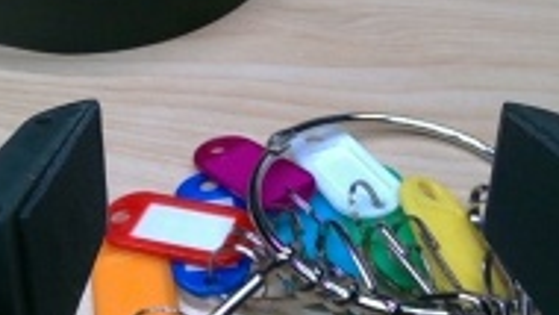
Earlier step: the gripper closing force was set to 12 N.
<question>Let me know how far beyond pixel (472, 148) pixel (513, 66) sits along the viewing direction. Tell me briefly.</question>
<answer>33 mm behind.</answer>
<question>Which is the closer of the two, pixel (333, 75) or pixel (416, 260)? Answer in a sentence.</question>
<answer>The nearer one is pixel (416, 260).</answer>
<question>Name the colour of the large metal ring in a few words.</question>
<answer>Shiny silver</answer>
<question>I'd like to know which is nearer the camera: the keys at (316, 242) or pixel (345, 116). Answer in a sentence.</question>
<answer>The keys at (316, 242) sit closer.</answer>
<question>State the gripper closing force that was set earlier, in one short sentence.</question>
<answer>The gripper closing force was set to 12 N.</answer>
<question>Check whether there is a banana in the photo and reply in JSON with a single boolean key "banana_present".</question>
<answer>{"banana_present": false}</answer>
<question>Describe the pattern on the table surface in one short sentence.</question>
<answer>The table has a pale, streaky wood-grain pattern.</answer>
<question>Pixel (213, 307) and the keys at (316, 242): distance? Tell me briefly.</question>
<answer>Roughly 31 mm.</answer>
